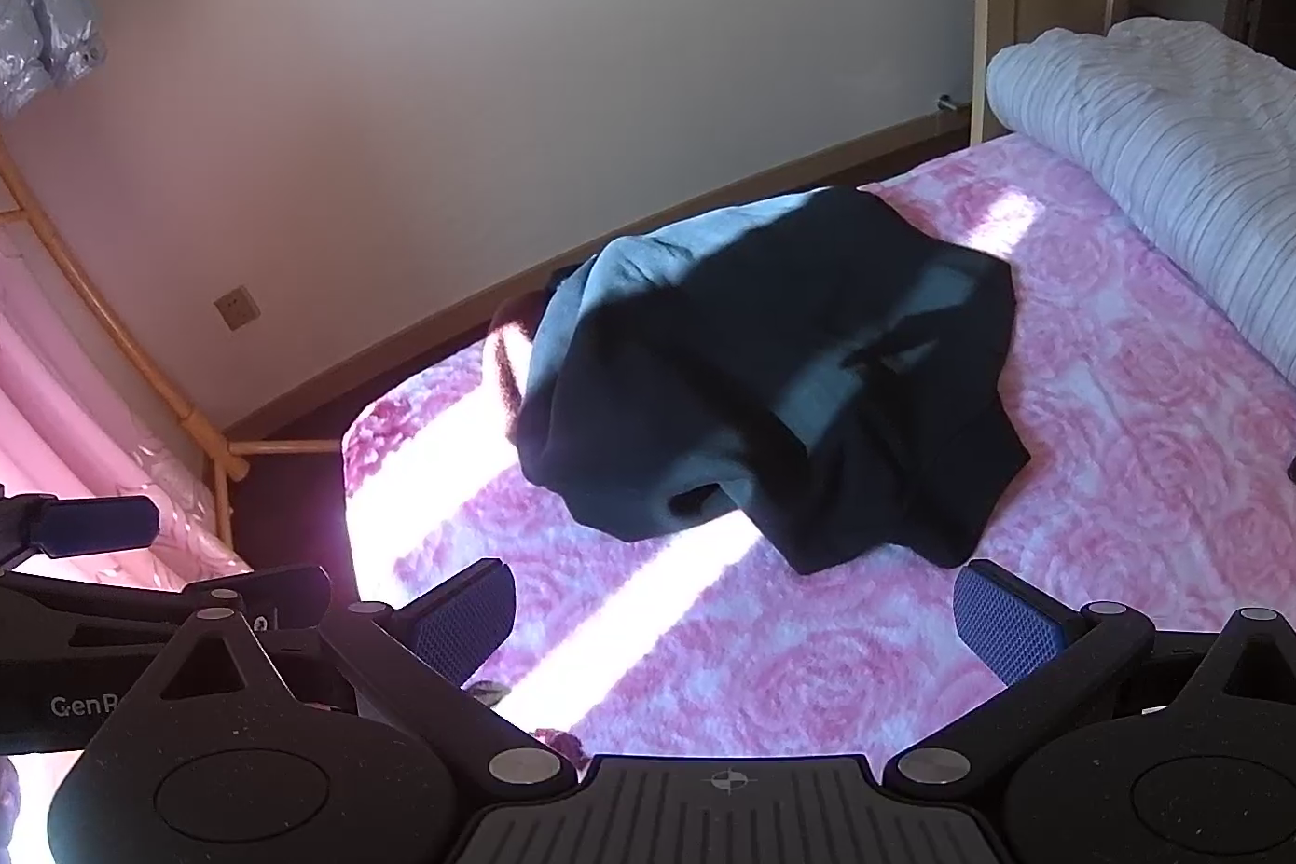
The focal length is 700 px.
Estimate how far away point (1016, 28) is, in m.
1.091
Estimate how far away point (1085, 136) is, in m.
0.624
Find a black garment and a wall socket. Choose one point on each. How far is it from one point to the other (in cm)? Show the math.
Black garment: at (800, 361), depth ≈ 54.9 cm
Wall socket: at (235, 306), depth ≈ 109.4 cm
Offset across the image ≈ 104.0 cm
Depth offset = 109.4 - 54.9 = 54.5 cm
Distance = √(offset across the image² + depth offset²) = √(104.0² + 54.5²) = 117.4 cm
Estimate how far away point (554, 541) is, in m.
0.507
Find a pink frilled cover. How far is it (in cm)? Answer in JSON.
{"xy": [1157, 500], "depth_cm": 47.8}
